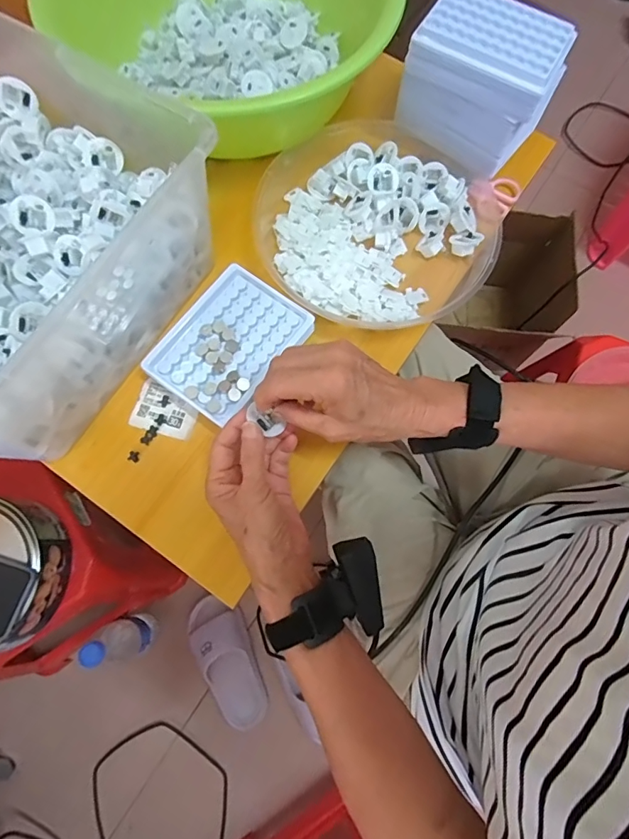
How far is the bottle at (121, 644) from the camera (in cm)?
69.6
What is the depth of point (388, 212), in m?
0.447
